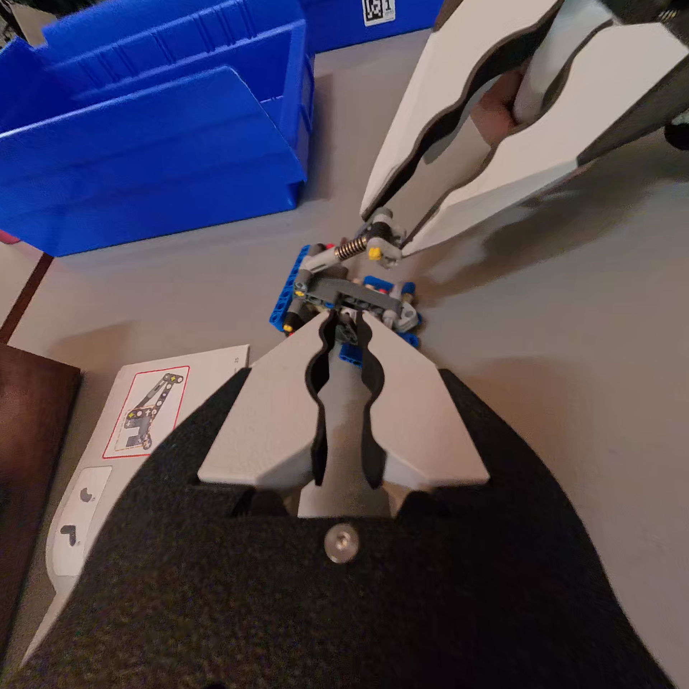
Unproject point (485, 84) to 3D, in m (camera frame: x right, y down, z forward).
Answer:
(0.060, -0.110, 0.123)

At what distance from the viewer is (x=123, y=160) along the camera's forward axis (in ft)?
0.656

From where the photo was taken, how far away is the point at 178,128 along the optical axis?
0.181 metres

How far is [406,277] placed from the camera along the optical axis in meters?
0.196

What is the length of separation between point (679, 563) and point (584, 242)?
0.533 ft

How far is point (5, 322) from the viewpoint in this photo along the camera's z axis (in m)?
0.272

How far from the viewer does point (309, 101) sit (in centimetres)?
25.7

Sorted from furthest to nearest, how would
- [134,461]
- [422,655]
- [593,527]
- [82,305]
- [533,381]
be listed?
[82,305] → [134,461] → [533,381] → [593,527] → [422,655]

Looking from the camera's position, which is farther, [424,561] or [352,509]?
[352,509]

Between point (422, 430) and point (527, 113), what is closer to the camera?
point (422, 430)

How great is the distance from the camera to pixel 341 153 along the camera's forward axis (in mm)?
268

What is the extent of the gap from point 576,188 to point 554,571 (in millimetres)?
238

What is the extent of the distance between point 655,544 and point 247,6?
0.477 meters

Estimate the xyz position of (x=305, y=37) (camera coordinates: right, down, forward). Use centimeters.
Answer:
(-3.7, -28.7, 27.0)

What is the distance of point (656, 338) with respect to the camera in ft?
0.483

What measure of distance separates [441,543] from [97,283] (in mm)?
339

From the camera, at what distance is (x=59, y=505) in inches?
6.54

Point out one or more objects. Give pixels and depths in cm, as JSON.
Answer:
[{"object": "spring strut", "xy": [350, 248], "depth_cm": 12.6}, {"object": "open instruction booklet", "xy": [160, 402], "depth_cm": 19.3}]
